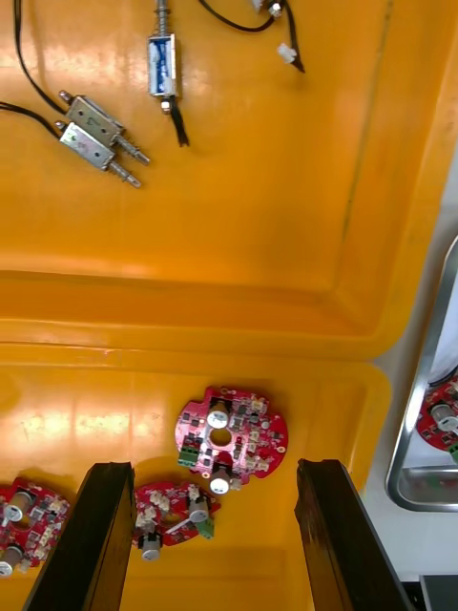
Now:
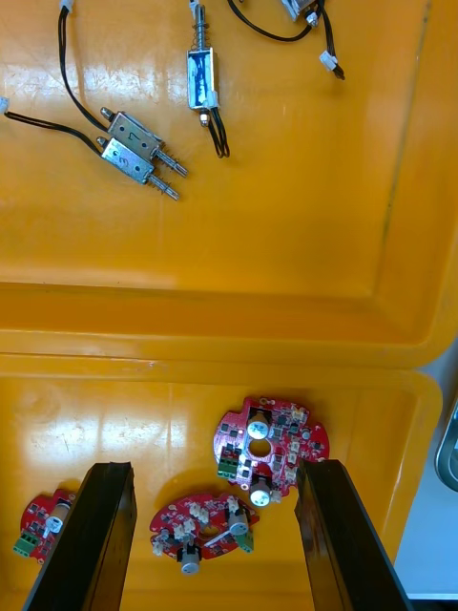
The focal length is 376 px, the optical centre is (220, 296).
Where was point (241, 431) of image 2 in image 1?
[203, 420]
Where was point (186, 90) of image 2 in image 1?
[147, 76]
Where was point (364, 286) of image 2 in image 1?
[324, 280]
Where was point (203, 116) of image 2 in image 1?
[165, 104]
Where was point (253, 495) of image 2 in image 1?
[213, 483]
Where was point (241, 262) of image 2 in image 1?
[203, 252]
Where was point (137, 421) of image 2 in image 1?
[99, 410]
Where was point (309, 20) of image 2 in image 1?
[272, 11]
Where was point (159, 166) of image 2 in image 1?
[120, 153]
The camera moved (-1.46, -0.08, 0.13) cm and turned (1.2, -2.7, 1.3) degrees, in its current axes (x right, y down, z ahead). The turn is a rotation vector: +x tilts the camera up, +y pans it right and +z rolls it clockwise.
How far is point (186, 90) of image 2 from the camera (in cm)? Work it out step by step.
Match in image 1: (147, 76)
Lens distortion: small
With the camera's turn undone = (147, 76) rotated by (-1.2, 2.7, -1.3) degrees = (161, 90)
Parallax in x = 161 - 186 = -25 px
Pixels from centre = 161 - 220 = -59 px
Depth = (focal length · move right - pixels from centre · move ahead) / parallax = (376 · (-1.46) - (-59) · 0.13) / (-25) = (-548.96 - (-7.67)) / (-25) = -541.29 / (-25) = 21.7 cm
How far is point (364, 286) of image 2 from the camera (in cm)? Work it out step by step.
Match in image 1: (324, 280)
Lens distortion: small
With the camera's turn undone = (324, 280) rotated by (-1.2, 2.7, -1.3) degrees = (343, 285)
Parallax in x = 343 - 364 = -21 px
Pixels from centre = 343 - 220 = 123 px
Depth = (focal length · move right - pixels from centre · move ahead) / parallax = (376 · (-1.46) - 123 · 0.13) / (-21) = (-548.96 - 15.99) / (-21) = -564.95 / (-21) = 26.9 cm
